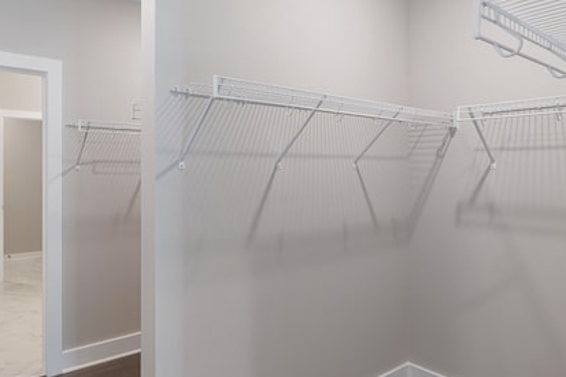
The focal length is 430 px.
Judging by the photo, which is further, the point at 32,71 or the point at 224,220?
the point at 32,71

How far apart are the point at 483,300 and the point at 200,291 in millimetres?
1660

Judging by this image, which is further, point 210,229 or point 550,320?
point 550,320

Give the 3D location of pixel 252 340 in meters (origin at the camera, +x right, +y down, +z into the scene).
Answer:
(-0.15, 0.70, 1.98)

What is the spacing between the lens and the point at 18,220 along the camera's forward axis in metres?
6.22

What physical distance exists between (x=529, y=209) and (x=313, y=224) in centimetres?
113

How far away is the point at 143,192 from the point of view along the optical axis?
1.69m

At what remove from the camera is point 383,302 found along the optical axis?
2.69 m

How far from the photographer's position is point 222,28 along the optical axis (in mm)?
1843

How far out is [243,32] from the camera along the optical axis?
192 cm

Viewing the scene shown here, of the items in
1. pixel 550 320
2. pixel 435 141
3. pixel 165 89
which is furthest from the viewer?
pixel 435 141

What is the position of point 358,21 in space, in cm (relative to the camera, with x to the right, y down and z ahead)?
(43, -97, 250)

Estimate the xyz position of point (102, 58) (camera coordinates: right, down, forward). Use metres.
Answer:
(-1.32, -0.95, 2.97)

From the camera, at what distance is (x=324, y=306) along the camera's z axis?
7.62 feet

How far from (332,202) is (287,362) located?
33.7 inches

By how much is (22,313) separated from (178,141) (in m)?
3.46

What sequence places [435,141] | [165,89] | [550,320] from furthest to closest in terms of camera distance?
[435,141], [550,320], [165,89]

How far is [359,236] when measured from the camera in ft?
8.30

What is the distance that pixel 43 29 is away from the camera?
105 inches

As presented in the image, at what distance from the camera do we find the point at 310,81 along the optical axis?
7.34ft

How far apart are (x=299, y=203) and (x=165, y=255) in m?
0.79

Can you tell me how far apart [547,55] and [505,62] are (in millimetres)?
197
